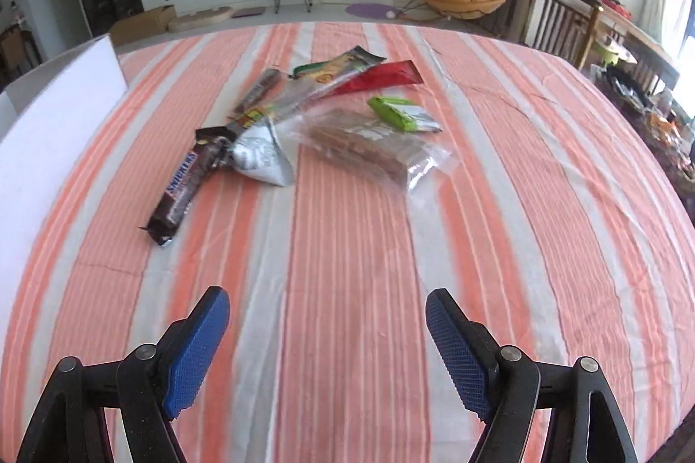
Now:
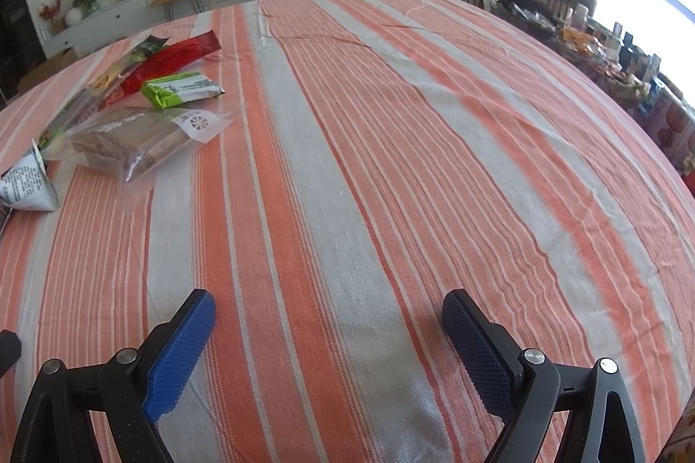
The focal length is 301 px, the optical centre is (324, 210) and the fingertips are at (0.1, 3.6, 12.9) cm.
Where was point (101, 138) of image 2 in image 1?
[365, 143]
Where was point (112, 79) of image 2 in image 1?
[337, 79]
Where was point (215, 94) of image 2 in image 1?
[435, 130]
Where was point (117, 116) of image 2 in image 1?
[355, 120]
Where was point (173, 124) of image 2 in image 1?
[424, 152]
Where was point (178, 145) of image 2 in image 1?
[427, 170]
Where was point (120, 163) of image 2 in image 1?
[384, 171]
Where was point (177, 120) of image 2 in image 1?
[425, 148]
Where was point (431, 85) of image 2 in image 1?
[570, 167]
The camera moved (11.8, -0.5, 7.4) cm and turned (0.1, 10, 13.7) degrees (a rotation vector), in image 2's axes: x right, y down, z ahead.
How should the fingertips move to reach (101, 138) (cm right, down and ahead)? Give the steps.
Match in image 1: (365, 143)
Lens distortion: too large to triangulate
Depth ≈ 15.1 cm
Right of the camera ≈ -14.4 cm
Down from the camera ≈ -4.7 cm
Offset = (right, down, depth) - fingertips = (-14.4, -4.7, 15.1) - (0.1, 3.6, 12.9) = (-14.5, -8.3, 2.2) cm
Between the fingers? no
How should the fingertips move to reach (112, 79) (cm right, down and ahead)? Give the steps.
Match in image 1: (337, 79)
Lens distortion: too large to triangulate
Depth ≈ 19.5 cm
Right of the camera ≈ -18.5 cm
Down from the camera ≈ -11.5 cm
Offset = (right, down, depth) - fingertips = (-18.5, -11.5, 19.5) - (0.1, 3.6, 12.9) = (-18.6, -15.1, 6.6) cm
Between the fingers? no
